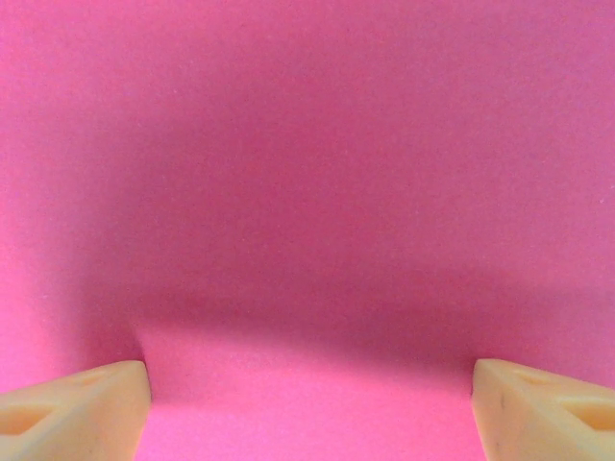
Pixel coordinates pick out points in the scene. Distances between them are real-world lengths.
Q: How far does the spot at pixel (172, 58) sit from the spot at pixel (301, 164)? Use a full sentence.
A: A string stretched from the spot at pixel (301, 164) to the spot at pixel (172, 58) would measure 3.1 cm.
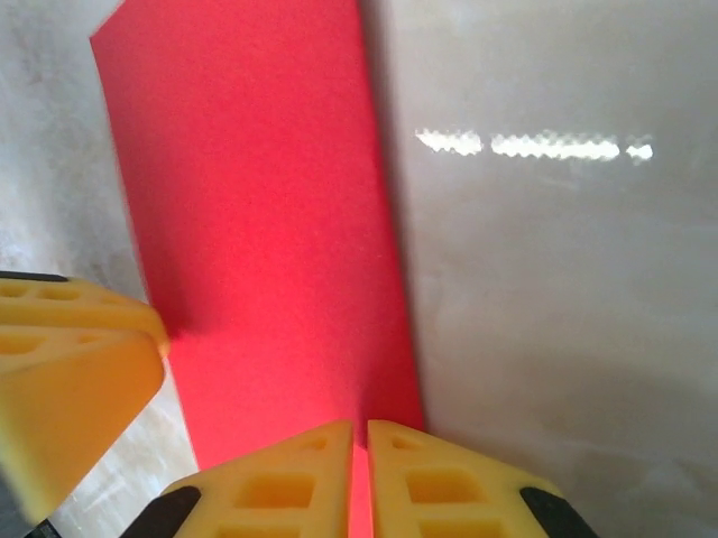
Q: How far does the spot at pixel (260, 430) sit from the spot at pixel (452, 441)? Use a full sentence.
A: A string stretched from the spot at pixel (452, 441) to the spot at pixel (260, 430) would measure 6.0 cm.
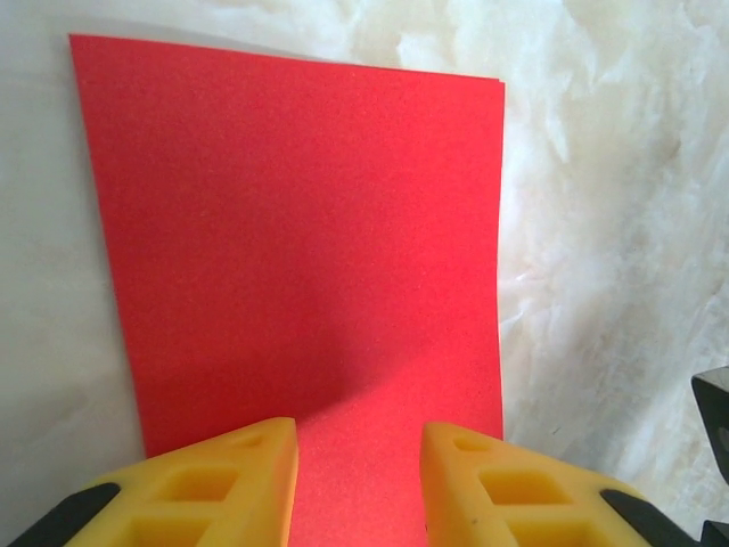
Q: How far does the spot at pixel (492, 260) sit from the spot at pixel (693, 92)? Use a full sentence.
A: A string stretched from the spot at pixel (693, 92) to the spot at pixel (492, 260) would measure 13.6 cm.
